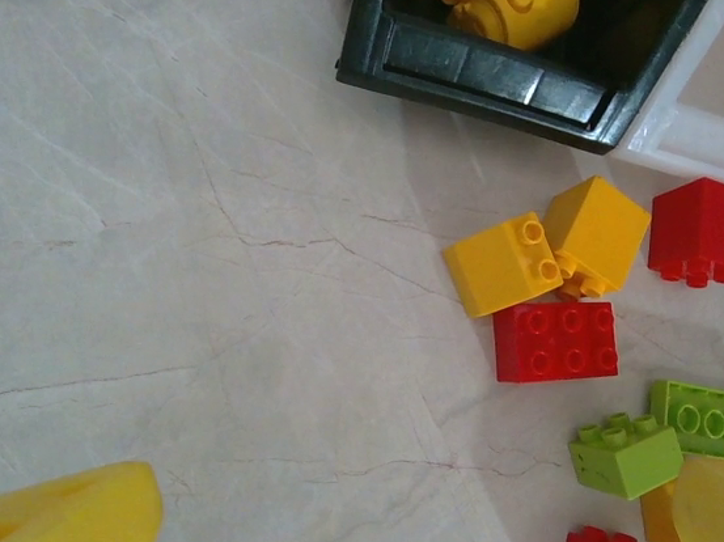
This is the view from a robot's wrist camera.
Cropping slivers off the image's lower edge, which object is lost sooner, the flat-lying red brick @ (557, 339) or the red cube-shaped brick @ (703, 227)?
the flat-lying red brick

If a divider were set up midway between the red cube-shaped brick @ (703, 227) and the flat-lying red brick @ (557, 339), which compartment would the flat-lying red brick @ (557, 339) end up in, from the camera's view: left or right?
left

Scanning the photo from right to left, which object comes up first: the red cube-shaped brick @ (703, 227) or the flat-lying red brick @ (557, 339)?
the red cube-shaped brick

